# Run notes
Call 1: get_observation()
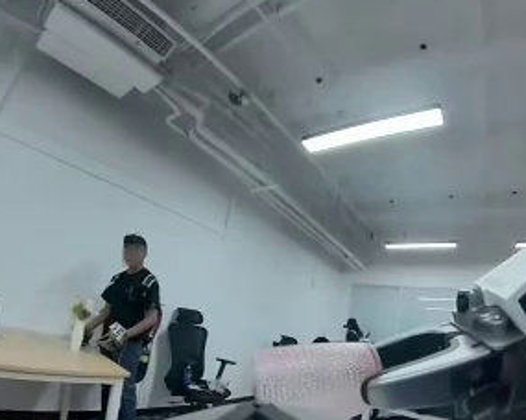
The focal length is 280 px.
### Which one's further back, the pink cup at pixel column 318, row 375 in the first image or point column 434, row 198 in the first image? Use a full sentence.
Of the pair the pink cup at pixel column 318, row 375 in the first image and point column 434, row 198 in the first image, the one farther out is point column 434, row 198 in the first image.

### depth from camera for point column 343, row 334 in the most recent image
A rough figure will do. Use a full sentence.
Along the camera's viewing axis, point column 343, row 334 in the most recent image is 5.3 m out.

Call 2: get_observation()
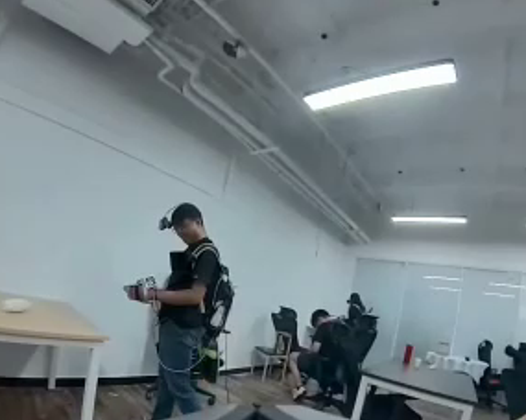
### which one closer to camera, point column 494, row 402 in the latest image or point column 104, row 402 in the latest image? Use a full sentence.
The nearer to the camera, of point column 494, row 402 in the latest image and point column 104, row 402 in the latest image, is point column 104, row 402 in the latest image.

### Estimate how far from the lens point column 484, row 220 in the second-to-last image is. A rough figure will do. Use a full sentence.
The camera sees point column 484, row 220 in the second-to-last image at a depth of 4.7 m.

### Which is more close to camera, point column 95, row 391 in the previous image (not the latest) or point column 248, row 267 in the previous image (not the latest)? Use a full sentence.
Of point column 248, row 267 in the previous image (not the latest) and point column 95, row 391 in the previous image (not the latest), the one nearer the lens is point column 95, row 391 in the previous image (not the latest).

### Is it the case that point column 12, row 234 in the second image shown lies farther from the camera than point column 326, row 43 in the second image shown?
No.

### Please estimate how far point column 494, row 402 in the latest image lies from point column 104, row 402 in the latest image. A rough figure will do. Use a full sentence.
The distance of point column 494, row 402 in the latest image from point column 104, row 402 in the latest image is about 5.1 m.

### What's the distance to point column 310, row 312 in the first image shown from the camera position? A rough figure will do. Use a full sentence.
Measured from the camera, point column 310, row 312 in the first image shown is 4.9 m away.

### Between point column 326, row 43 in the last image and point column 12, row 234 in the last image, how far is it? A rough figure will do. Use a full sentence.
The 3D distance between point column 12, row 234 in the last image and point column 326, row 43 in the last image comes to 3.2 m.

